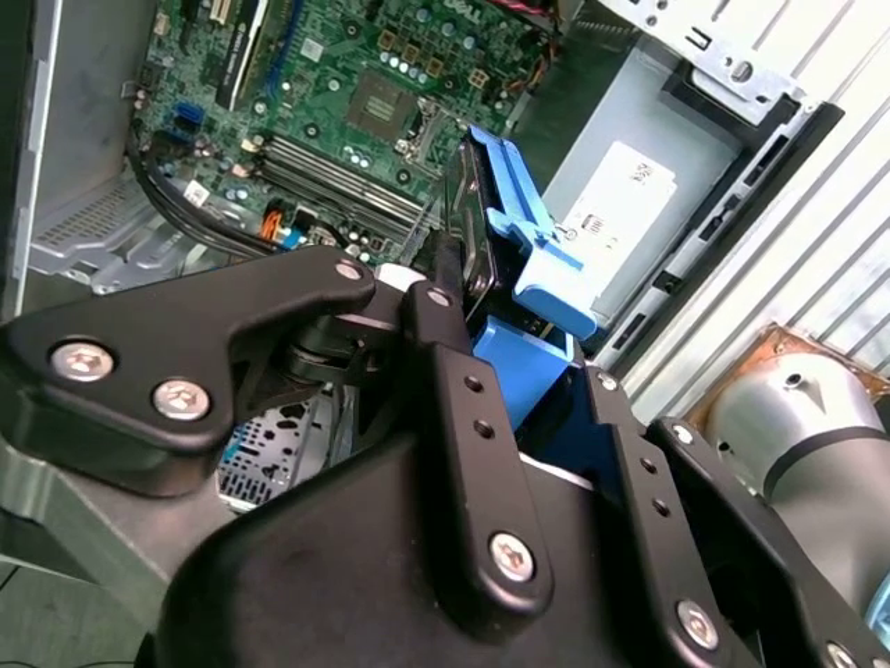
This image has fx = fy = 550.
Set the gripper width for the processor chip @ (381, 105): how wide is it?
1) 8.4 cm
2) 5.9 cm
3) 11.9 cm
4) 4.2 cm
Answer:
4)
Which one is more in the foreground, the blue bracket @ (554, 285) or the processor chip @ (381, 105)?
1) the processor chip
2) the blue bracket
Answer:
2)
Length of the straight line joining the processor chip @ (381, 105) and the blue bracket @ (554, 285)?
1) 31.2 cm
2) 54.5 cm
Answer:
1)
